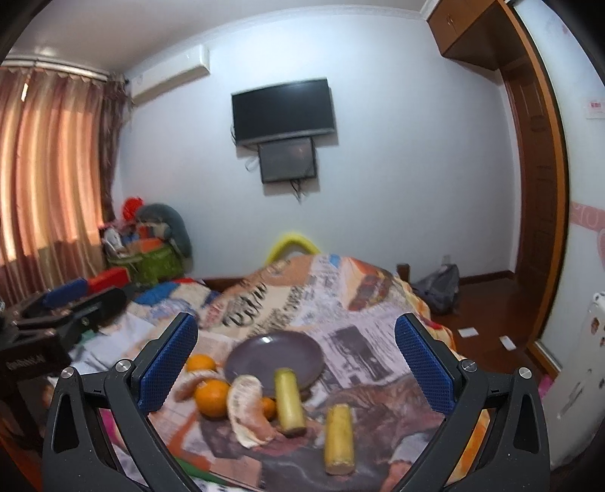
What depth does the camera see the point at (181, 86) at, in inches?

60.2 inches

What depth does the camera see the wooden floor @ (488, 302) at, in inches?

54.3 inches

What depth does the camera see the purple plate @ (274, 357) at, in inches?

17.4 inches

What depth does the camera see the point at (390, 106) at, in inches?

55.4 inches

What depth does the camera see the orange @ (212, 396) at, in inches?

11.4 inches

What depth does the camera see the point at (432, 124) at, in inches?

54.7 inches

